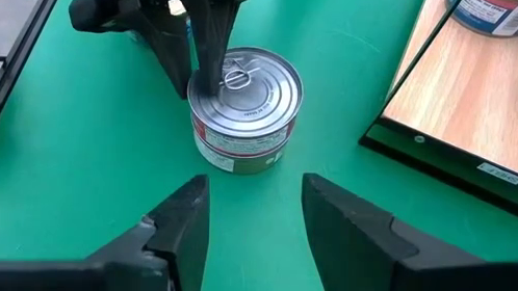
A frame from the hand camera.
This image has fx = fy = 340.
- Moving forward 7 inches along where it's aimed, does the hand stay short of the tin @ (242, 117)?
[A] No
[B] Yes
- A
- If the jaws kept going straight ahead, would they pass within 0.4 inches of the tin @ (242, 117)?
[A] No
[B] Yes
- A
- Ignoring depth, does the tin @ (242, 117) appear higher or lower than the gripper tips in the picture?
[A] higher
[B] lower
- A
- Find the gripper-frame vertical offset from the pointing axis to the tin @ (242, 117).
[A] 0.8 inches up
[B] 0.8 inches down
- B
